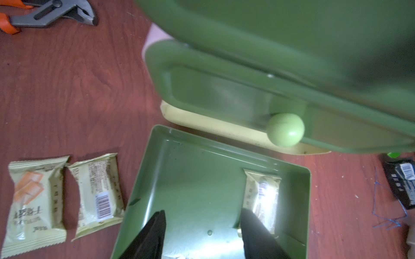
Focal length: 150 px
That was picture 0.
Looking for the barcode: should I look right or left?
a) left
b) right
a

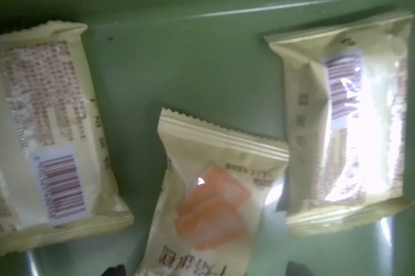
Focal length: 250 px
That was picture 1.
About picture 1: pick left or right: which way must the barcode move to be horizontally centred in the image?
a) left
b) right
b

